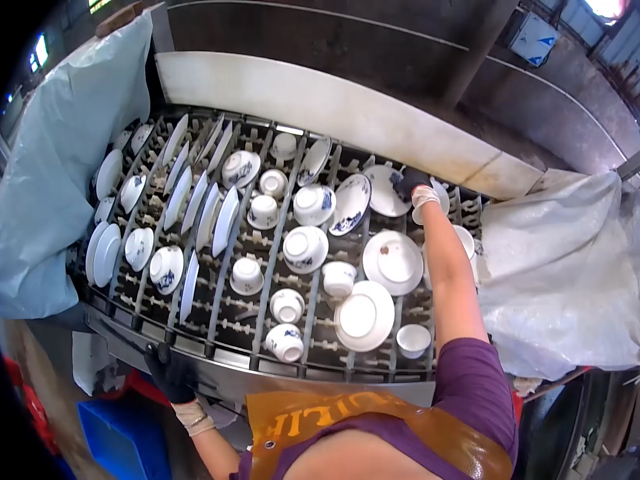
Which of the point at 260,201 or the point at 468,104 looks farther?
the point at 468,104

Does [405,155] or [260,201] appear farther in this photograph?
[405,155]

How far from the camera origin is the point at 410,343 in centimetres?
51.7

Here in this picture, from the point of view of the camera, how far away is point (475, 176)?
0.603m

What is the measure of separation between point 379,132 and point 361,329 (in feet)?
1.543

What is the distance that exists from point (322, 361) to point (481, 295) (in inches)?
22.66

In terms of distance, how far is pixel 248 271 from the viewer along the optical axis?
0.504m

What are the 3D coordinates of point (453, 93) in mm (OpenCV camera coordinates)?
(1318, -1547, 1949)

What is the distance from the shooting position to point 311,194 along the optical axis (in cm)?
56.6

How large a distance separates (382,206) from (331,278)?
0.223 m

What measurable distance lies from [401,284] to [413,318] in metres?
0.121

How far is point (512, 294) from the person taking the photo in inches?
20.51

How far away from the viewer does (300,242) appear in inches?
20.71

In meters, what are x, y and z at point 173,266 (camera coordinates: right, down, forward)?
(-0.325, 0.057, 0.470)

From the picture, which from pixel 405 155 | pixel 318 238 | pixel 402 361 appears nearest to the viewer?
pixel 318 238

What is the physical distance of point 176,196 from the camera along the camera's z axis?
44.9cm

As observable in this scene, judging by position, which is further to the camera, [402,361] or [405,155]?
[402,361]

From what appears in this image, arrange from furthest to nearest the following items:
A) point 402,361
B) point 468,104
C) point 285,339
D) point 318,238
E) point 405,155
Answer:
point 468,104, point 402,361, point 405,155, point 318,238, point 285,339

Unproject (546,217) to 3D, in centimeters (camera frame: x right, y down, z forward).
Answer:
(69.6, -7.1, 52.1)

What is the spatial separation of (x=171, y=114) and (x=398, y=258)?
865 millimetres

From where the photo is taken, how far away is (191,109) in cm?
64.8

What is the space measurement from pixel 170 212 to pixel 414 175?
56.9 cm

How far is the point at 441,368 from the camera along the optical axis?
245 millimetres
